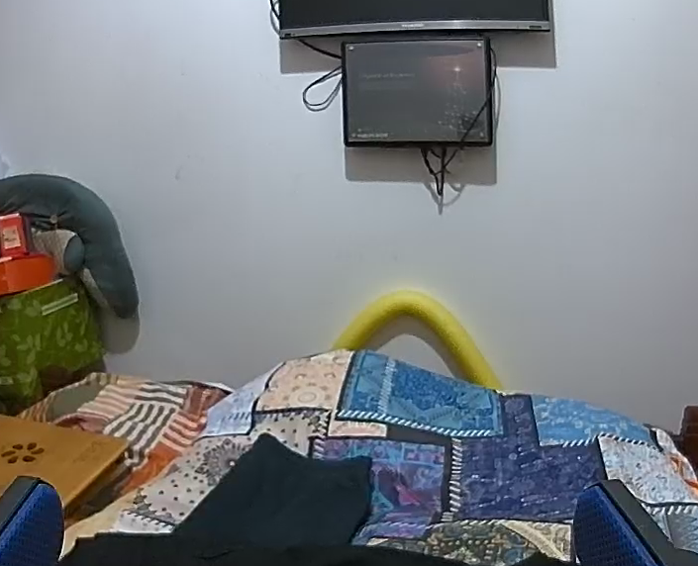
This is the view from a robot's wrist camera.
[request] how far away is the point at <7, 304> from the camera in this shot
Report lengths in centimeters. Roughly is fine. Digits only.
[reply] 148
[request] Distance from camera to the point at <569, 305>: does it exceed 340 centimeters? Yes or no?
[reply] no
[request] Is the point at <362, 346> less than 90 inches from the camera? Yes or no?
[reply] yes
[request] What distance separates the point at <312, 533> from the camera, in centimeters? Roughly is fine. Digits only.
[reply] 65
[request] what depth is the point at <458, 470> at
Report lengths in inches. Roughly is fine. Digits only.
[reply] 32
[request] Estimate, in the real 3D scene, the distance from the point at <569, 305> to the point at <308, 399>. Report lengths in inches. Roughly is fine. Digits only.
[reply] 39
